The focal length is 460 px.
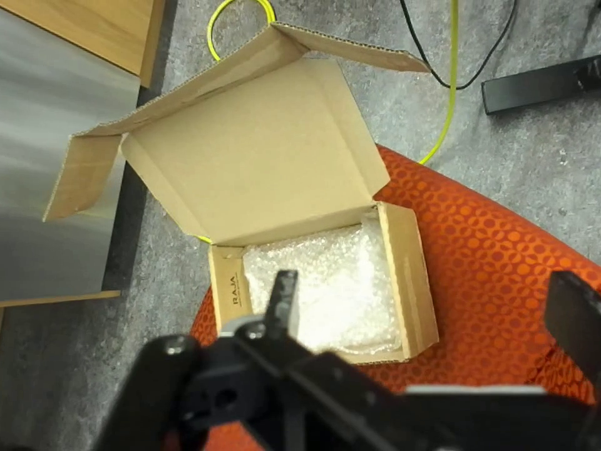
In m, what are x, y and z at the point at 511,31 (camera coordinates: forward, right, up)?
(0.982, 0.463, 0.427)

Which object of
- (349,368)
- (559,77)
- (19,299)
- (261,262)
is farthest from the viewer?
(19,299)

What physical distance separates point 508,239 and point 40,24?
1.074 metres

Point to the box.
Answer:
(410,281)

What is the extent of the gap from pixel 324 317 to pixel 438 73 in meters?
0.757

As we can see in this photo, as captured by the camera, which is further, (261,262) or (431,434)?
(261,262)

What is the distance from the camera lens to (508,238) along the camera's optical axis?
489mm

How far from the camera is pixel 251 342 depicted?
0.112 meters

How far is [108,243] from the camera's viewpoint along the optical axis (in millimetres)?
1296

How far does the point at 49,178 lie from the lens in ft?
3.668

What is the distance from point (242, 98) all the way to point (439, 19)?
817 mm

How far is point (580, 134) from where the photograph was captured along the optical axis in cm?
91.3

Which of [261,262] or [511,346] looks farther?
[261,262]

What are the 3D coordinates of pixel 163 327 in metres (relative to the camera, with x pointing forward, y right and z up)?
(1.312, -0.380, -0.284)

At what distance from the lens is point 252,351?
10.8 cm

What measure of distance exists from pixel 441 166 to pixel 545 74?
0.276 metres

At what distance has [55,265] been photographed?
3.794 ft

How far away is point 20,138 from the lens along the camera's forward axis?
41.19 inches
